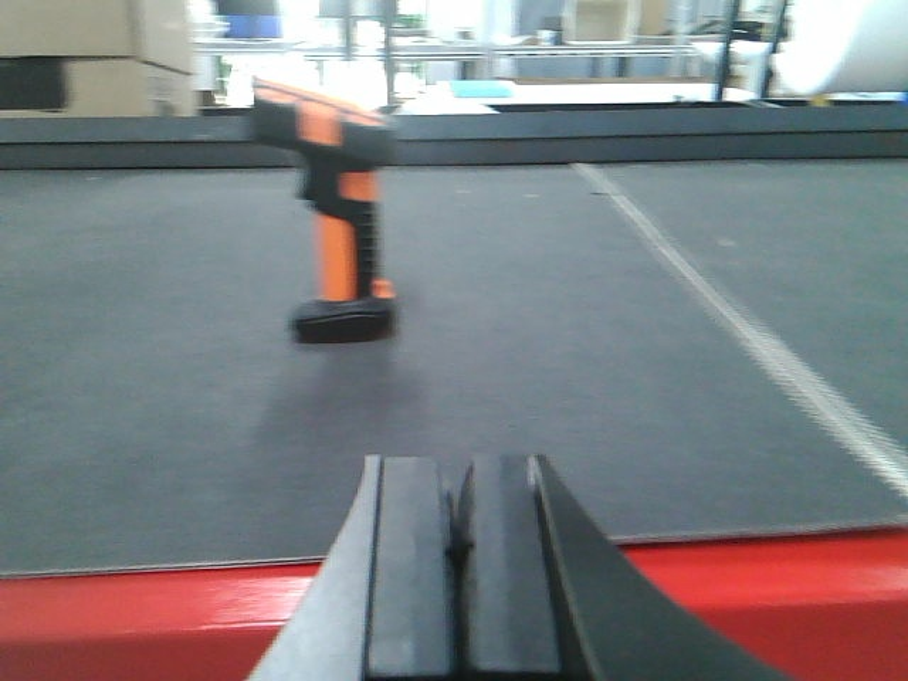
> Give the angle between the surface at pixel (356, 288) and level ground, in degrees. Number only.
78
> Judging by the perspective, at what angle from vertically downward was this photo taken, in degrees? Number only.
64
